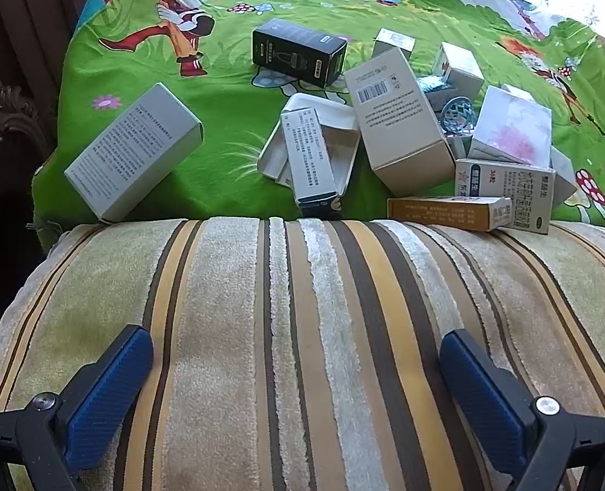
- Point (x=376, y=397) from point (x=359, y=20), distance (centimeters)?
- 46.5cm
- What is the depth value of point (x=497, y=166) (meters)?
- 0.195m
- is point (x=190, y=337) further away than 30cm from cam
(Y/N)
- N
